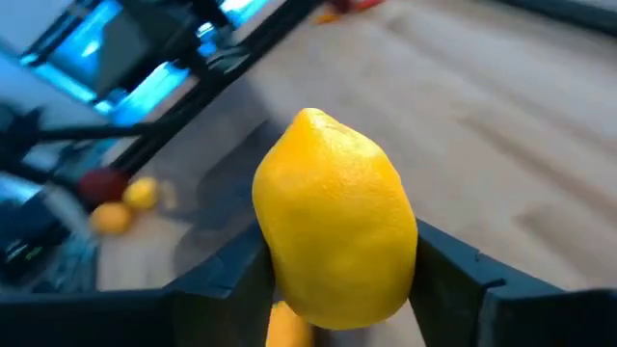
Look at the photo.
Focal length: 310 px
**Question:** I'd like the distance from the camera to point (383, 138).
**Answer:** 372 millimeters

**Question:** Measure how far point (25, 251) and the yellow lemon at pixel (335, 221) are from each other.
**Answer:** 886 millimeters

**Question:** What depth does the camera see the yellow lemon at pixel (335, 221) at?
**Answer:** 80 millimeters

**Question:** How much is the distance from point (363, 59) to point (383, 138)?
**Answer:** 151 millimeters

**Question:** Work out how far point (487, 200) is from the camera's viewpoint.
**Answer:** 282 millimeters

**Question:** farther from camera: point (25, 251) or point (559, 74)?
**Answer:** Point (25, 251)

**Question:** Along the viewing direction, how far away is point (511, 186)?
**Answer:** 277 millimeters

